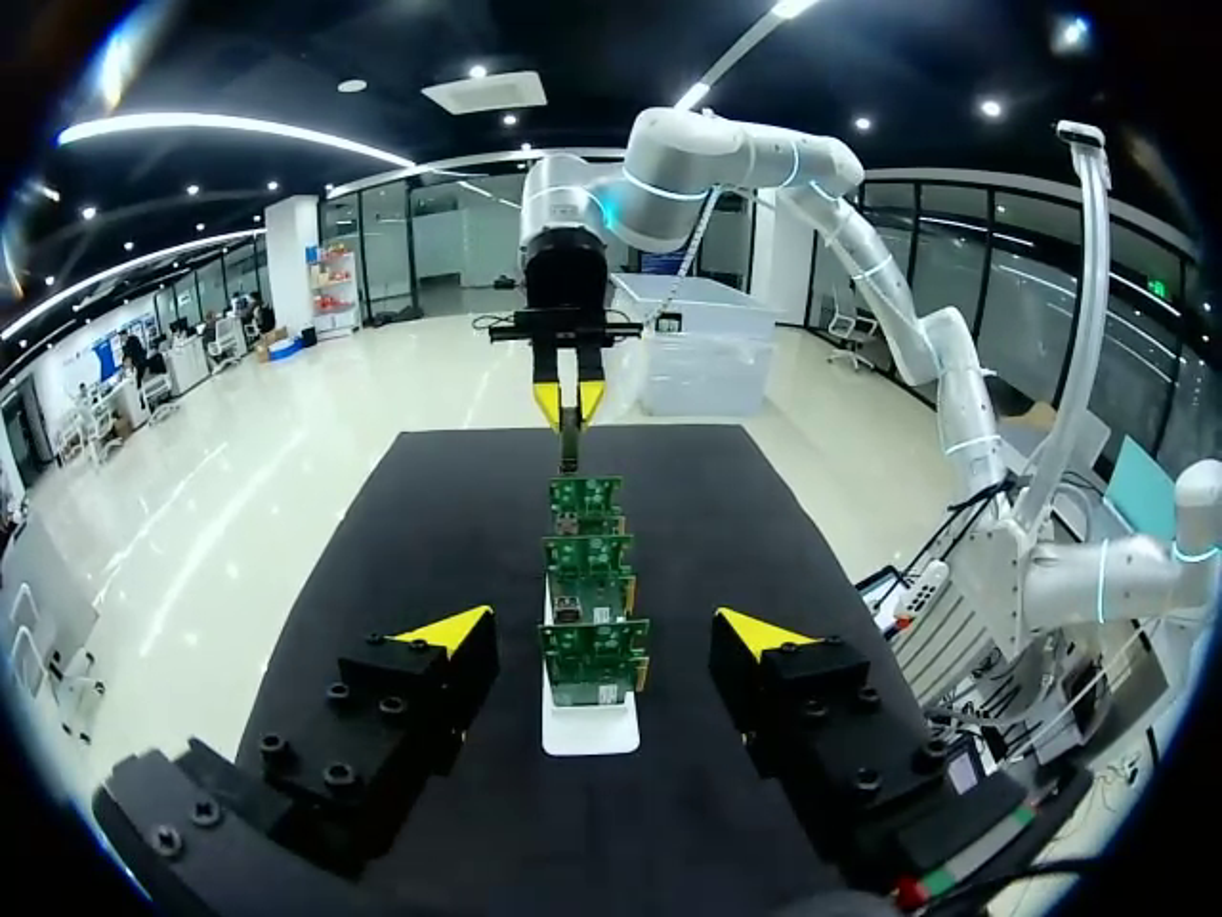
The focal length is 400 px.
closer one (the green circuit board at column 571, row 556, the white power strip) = green circuit board
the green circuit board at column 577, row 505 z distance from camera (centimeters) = 35.4
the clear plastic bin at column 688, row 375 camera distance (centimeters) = 245.5
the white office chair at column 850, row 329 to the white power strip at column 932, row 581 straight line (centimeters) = 434.9
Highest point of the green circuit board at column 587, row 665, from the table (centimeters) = 13.8
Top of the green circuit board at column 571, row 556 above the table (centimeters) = 14.5
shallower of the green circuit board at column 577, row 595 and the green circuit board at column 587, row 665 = green circuit board at column 587, row 665
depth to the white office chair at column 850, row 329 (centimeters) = 386.7
